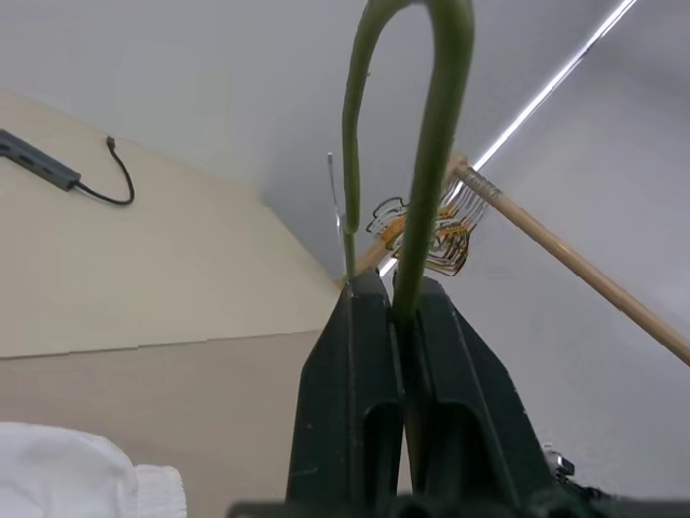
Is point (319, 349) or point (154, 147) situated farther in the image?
point (154, 147)

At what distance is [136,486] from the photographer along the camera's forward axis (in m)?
0.23

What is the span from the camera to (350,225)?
0.331ft

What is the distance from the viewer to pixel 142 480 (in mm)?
231

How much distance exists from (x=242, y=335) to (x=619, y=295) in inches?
23.10

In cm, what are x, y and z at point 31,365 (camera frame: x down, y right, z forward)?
(6.1, -18.4, 24.6)

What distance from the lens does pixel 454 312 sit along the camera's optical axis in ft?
0.25

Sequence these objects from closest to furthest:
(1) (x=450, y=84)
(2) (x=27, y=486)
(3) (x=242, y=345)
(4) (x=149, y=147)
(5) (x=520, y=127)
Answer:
(1) (x=450, y=84) → (2) (x=27, y=486) → (3) (x=242, y=345) → (4) (x=149, y=147) → (5) (x=520, y=127)

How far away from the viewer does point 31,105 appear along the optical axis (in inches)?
19.46

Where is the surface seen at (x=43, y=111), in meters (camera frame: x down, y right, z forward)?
(-0.181, -0.365, 0.506)

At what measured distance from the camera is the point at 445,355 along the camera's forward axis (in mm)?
67

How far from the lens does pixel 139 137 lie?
2.006 feet

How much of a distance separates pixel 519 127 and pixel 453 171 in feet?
1.93

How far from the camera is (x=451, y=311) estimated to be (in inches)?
2.95

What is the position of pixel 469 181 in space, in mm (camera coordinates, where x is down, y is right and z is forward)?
(-140, 217, 746)

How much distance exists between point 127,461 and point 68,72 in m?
0.47

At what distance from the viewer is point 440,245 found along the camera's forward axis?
801mm

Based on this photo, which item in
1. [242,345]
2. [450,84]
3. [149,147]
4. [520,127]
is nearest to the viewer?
[450,84]

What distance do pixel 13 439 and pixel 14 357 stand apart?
65 millimetres

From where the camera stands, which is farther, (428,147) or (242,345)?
(242,345)

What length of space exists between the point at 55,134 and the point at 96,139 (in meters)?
0.07

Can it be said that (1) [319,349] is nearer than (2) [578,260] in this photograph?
Yes
